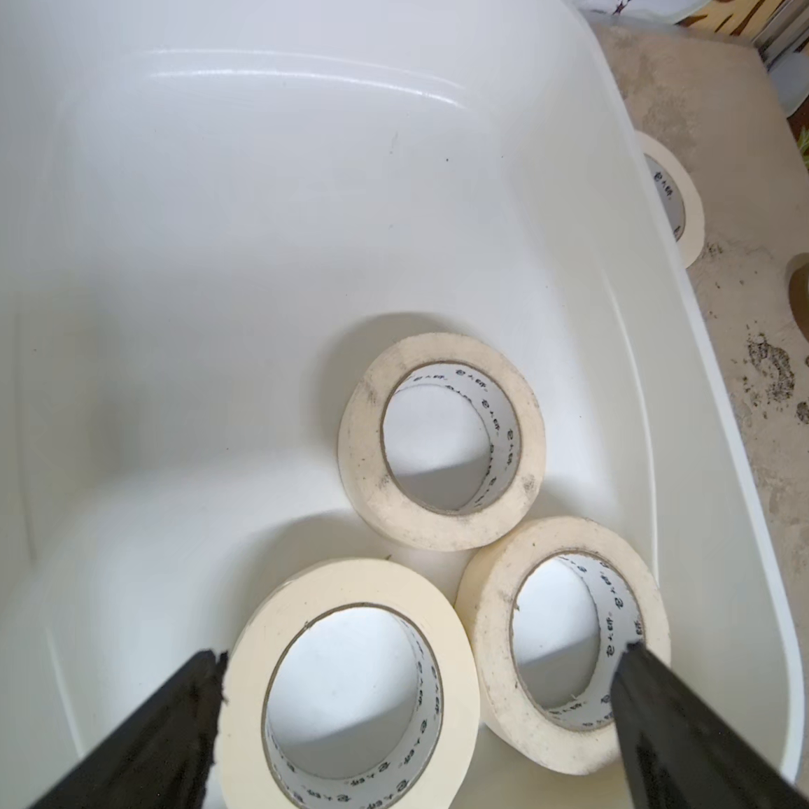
<question>Is the removed art tape roll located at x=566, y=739 closer to the image's left edge than to its right edge?</question>
<answer>No</answer>
<question>If the camera image were accidentally flipped horizontally twice, which side of the gripper would the removed art tape roll be on, right or left?</question>
<answer>Right</answer>
